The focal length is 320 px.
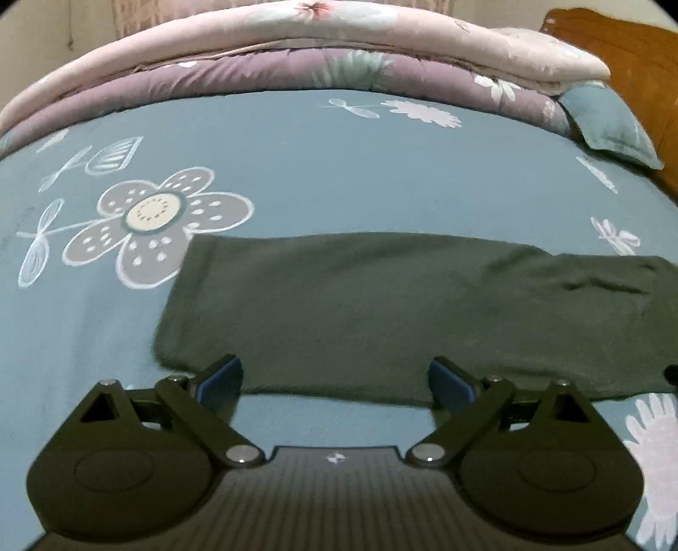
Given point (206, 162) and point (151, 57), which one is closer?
point (206, 162)

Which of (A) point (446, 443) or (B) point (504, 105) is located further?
(B) point (504, 105)

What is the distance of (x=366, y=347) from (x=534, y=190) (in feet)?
1.078

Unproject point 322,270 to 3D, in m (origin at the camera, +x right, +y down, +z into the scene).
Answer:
(-0.008, -0.009, 0.194)

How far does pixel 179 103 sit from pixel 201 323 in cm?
54.6

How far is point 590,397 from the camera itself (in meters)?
0.143

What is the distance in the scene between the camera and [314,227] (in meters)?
0.232

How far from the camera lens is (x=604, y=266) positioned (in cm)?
23.0

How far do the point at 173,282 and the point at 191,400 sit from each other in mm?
127

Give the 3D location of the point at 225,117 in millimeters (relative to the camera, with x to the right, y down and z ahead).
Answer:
(-167, -255, 410)

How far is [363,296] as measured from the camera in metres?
0.183

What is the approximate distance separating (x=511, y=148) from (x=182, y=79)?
0.637m

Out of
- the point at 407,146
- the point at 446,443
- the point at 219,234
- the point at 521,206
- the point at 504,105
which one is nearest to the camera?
the point at 446,443

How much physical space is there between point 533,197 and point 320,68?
0.473 metres

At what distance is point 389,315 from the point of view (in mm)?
175

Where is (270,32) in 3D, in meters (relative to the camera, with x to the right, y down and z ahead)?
(-0.129, -0.505, 0.470)

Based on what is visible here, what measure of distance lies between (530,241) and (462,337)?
0.501 ft

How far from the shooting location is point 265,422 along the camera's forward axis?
13.2 centimetres

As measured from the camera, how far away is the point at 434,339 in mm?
165

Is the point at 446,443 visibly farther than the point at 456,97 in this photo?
No

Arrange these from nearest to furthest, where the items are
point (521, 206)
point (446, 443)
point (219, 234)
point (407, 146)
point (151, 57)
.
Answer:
point (446, 443) → point (219, 234) → point (521, 206) → point (407, 146) → point (151, 57)

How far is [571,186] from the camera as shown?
0.367 metres

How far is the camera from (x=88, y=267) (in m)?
0.186
